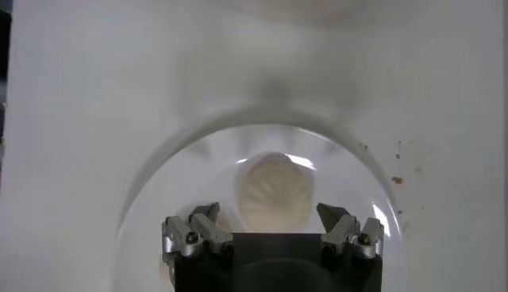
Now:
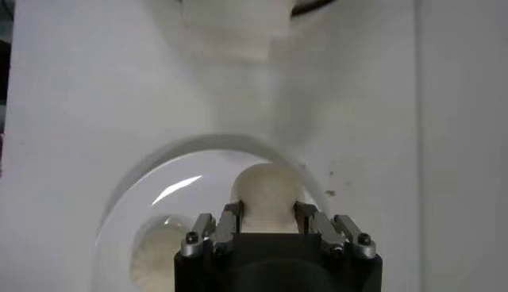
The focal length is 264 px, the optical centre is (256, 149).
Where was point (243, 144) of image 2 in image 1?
[291, 119]
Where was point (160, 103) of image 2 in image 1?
[191, 68]
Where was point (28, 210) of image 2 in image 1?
[35, 198]
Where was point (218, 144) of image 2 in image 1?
[262, 118]
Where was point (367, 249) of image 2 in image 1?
on the gripper
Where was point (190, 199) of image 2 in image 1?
[229, 186]
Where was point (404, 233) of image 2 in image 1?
[486, 230]
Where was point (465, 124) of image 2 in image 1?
out of view
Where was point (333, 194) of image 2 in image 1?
[400, 181]
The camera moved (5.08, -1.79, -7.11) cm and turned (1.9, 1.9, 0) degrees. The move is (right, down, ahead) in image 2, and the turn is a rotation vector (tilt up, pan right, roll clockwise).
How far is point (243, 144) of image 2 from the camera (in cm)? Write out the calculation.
In image 1: (291, 119)
Lens distortion: small
Corrected for the turn = (291, 119) rotated by (-1.9, -1.9, 0) degrees = (282, 128)
Parallax in x = 282 − 243 = 39 px
Pixels from centre = 282 − 256 = 26 px
Depth = (focal length × move right − pixels from centre × move ahead) ÷ parallax = (264 × 5.08 − 26 × (-7.11)) ÷ 39 = (1341.12 − (-184.86)) ÷ 39 = 1525.98 ÷ 39 = 39.1 cm
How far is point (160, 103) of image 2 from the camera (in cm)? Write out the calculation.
In image 1: (191, 68)
Lens distortion: small
Corrected for the turn = (191, 68) rotated by (-1.9, -1.9, 0) degrees = (182, 77)
Parallax in y = 77 − 103 = -26 px
Pixels from centre = 77 − 149 = -72 px
Depth = (focal length × move down − pixels from centre × move ahead) ÷ parallax = (264 × (-1.79) − (-72) × (-7.11)) ÷ (-26) = (-472.56 − 511.92) ÷ (-26) = -984.48 ÷ (-26) = 37.9 cm
